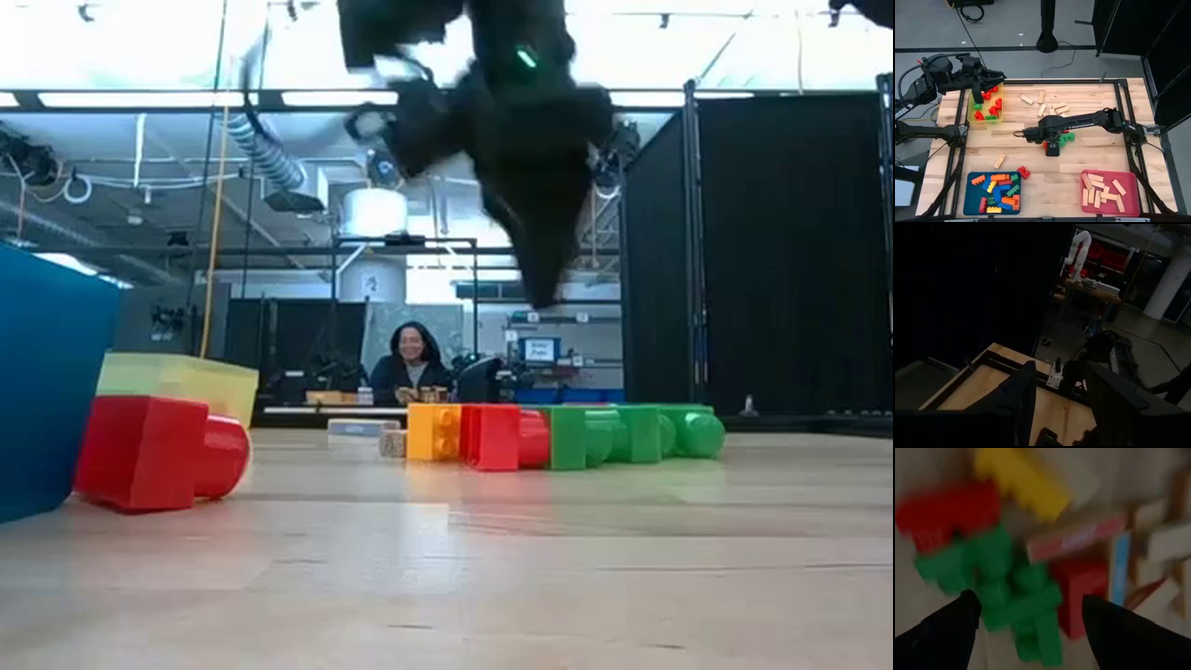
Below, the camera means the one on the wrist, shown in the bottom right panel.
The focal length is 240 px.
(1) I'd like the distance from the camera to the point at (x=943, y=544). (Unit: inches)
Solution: 5.9 in
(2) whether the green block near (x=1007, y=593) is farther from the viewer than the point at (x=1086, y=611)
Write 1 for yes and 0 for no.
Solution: 1
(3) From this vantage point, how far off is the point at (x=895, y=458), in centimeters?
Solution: 14.8 cm
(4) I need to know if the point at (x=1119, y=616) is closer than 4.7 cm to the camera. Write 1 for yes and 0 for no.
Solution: 0
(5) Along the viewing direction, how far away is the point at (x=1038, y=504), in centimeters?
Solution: 15.8 cm
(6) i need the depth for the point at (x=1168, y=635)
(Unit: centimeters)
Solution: 7.3 cm
